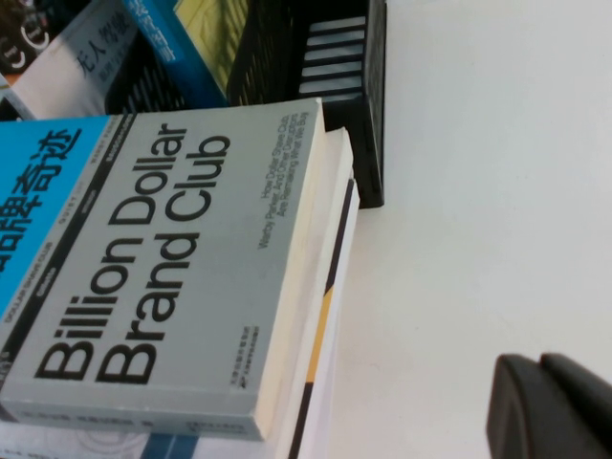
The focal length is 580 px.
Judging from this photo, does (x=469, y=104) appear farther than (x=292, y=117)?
Yes

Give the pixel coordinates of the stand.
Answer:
(368,114)

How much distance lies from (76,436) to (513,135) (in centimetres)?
34.4

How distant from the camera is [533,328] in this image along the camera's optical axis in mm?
325

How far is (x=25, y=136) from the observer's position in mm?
346

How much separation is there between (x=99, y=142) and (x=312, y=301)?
158 millimetres

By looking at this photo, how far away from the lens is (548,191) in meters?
0.384

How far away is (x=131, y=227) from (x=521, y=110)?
1.006ft

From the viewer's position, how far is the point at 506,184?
395 mm

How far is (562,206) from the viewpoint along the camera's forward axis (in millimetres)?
374

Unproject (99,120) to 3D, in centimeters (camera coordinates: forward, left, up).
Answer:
(34.0, 11.9, 7.1)

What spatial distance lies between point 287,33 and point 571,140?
0.829 feet

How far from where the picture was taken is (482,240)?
0.369 metres

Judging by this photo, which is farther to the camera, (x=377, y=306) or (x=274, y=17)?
(x=274, y=17)

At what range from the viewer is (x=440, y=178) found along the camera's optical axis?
1.348ft

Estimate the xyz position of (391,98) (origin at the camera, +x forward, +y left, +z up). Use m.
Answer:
(0.479, -0.072, 0.119)

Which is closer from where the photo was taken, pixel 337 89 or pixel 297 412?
pixel 297 412

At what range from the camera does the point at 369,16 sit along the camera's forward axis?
377 mm
